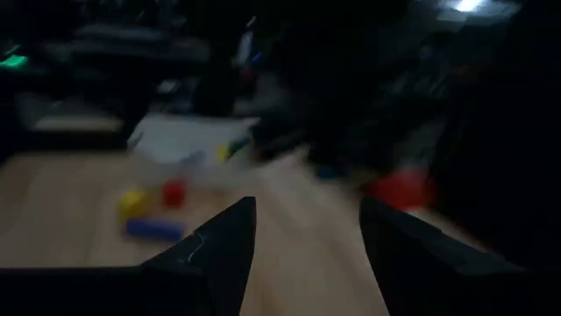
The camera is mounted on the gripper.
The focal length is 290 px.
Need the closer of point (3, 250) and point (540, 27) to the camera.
Point (3, 250).
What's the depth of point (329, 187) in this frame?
590 millimeters.
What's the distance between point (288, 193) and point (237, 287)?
462 millimeters.
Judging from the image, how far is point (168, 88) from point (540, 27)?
1607 millimeters.
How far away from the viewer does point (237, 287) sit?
80 millimeters.
